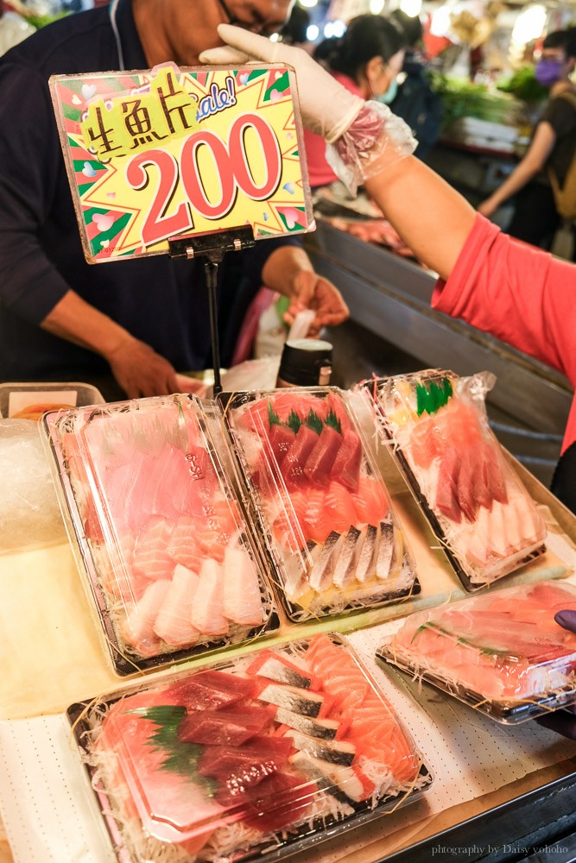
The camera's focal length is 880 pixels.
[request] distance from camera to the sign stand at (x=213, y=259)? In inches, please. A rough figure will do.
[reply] around 29 in
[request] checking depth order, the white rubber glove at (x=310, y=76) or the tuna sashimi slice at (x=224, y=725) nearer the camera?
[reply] the tuna sashimi slice
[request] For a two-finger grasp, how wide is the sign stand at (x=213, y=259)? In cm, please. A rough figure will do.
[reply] around 7 cm
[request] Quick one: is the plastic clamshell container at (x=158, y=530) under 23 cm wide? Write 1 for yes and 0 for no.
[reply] 1
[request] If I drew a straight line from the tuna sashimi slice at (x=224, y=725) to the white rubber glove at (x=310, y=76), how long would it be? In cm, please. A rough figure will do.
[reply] around 59 cm
